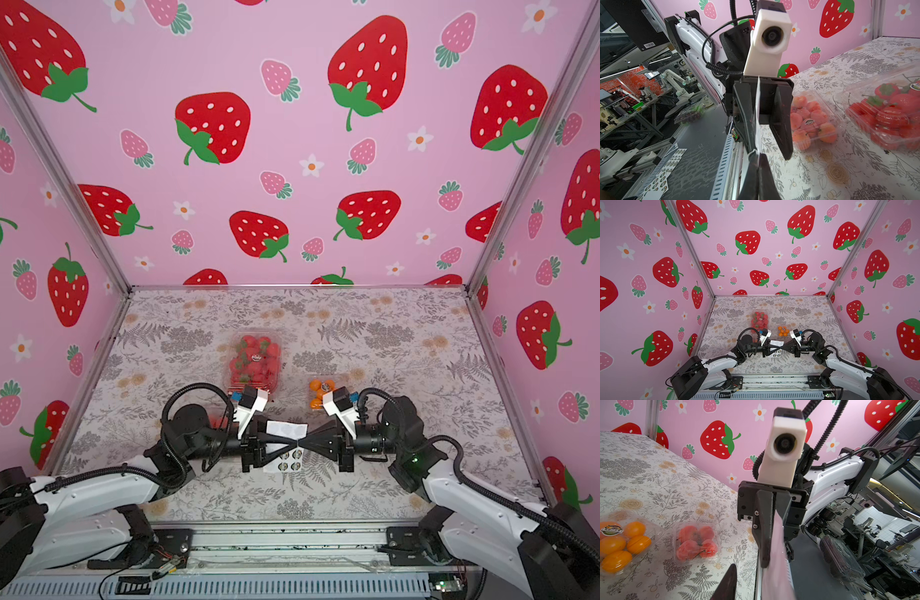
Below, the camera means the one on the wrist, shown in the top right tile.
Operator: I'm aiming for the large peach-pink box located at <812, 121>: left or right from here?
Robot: right
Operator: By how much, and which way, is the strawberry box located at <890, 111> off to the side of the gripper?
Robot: right 10.1 in
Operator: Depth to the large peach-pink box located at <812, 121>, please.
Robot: 11.3 in
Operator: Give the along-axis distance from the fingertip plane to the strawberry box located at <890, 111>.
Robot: 4.9 in
